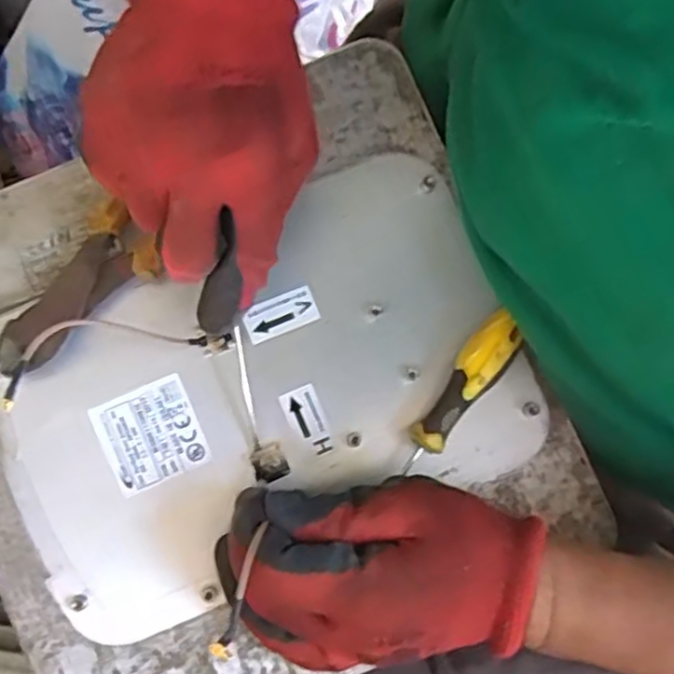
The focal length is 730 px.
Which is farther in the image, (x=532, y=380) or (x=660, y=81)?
(x=532, y=380)

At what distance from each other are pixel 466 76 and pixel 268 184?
125mm

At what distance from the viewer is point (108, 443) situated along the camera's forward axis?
1.207 feet

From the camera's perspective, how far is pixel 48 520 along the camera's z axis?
1.174 feet

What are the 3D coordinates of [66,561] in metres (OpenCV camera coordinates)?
(-0.138, 0.115, 0.356)

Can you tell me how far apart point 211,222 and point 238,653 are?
0.706 feet

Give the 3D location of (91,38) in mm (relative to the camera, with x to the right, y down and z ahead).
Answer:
(-233, -281, 697)

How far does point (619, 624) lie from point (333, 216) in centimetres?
23.6

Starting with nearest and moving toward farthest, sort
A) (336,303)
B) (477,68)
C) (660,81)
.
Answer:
(660,81)
(477,68)
(336,303)

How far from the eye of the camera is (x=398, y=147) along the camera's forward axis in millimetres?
404

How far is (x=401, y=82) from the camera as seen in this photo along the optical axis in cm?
40.9

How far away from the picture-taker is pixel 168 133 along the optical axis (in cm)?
28.2

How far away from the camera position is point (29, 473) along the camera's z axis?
36.1 centimetres

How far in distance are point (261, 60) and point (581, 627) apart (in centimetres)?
26.6

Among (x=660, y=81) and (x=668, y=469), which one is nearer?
(x=660, y=81)

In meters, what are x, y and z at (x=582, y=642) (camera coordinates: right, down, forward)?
(0.103, 0.130, 0.308)

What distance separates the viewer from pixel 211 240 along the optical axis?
1.009 feet

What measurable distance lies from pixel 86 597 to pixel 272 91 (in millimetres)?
257

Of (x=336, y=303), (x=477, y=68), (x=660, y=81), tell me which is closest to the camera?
(x=660, y=81)

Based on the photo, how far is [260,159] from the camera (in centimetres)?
29.4

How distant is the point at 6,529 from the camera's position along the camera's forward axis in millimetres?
356

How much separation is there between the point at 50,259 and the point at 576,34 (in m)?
0.27
